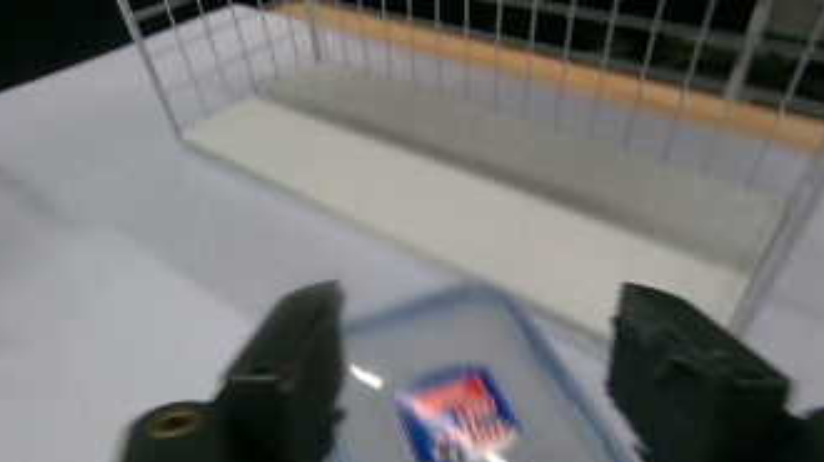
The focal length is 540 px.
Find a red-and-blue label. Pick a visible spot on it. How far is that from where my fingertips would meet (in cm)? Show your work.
Where the fingertips would meet: at (466, 330), depth ≈ 11.2 cm
Red-and-blue label: at (458, 420), depth ≈ 18.5 cm
Forward = object depth − fingertip depth = 18.5 − 11.2 = 7.3 cm
Right of the fingertips ≈ 0.3 cm
Down from the fingertips ≈ 3.5 cm
Straight-line distance = √(forward² + right² + down²) = √(7.3² + 0.3² + 3.5²) = 8.1 cm
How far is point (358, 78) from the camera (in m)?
0.462
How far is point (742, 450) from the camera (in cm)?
7.1
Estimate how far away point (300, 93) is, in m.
0.447
